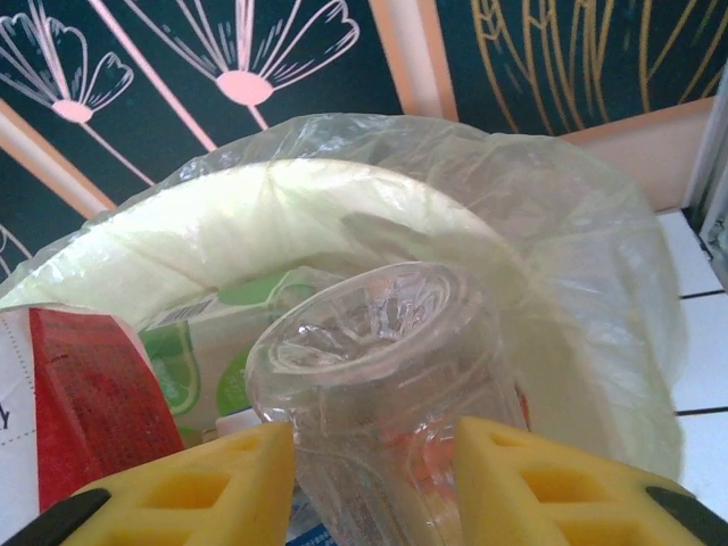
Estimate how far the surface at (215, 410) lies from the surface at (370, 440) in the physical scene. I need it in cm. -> It's about 9.9 cm.
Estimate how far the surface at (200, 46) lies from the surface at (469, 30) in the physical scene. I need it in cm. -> It's about 20.0 cm.
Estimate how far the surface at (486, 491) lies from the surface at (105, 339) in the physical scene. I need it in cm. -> It's about 14.1 cm.
